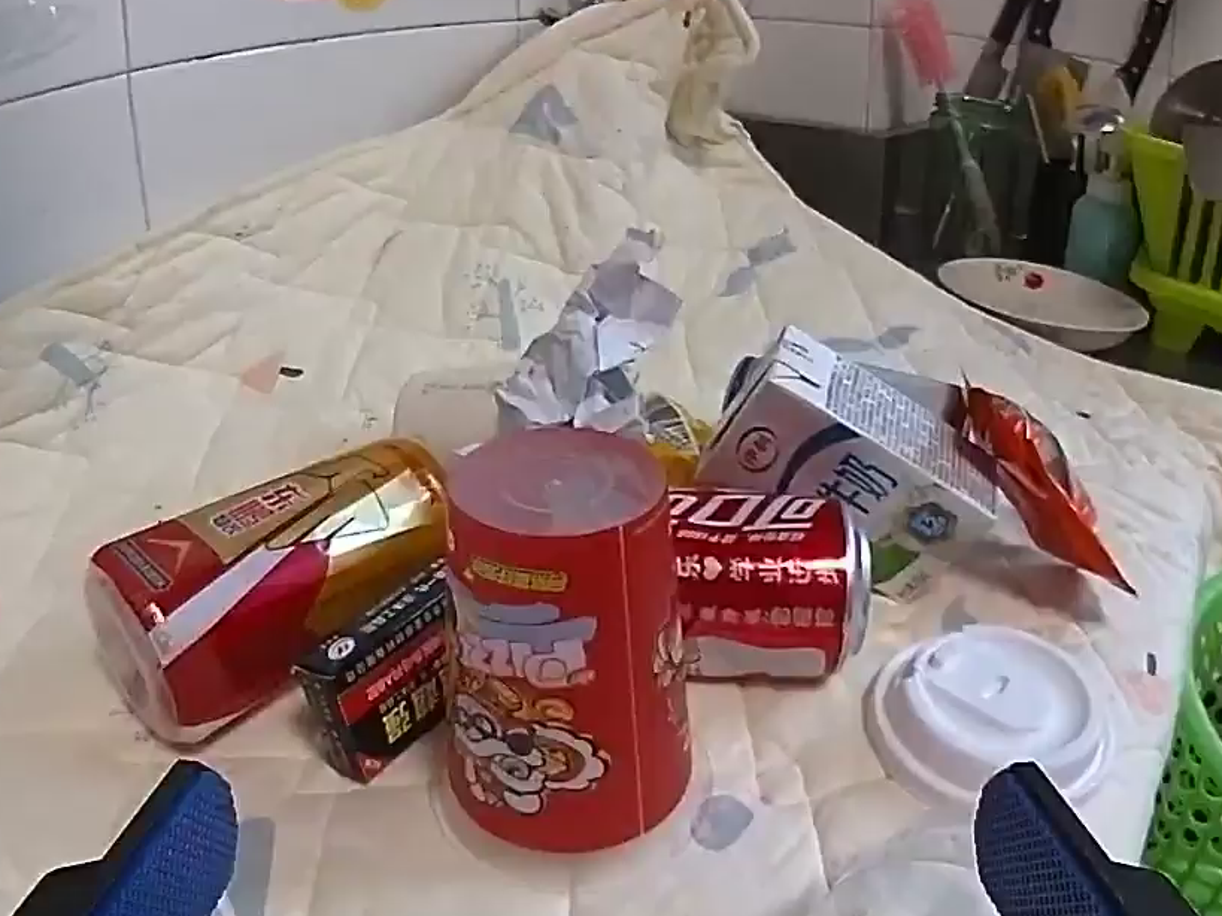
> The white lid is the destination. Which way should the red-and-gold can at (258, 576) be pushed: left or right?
right
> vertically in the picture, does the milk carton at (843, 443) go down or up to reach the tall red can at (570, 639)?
down
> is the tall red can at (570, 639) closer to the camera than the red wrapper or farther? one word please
closer
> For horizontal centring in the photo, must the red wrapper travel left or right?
left
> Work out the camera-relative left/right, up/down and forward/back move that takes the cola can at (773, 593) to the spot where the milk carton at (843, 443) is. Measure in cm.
3.3 cm right, then 5.2 cm up, then 3.4 cm forward
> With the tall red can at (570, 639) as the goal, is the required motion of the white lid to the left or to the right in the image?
left
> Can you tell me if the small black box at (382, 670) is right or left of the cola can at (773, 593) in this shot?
left
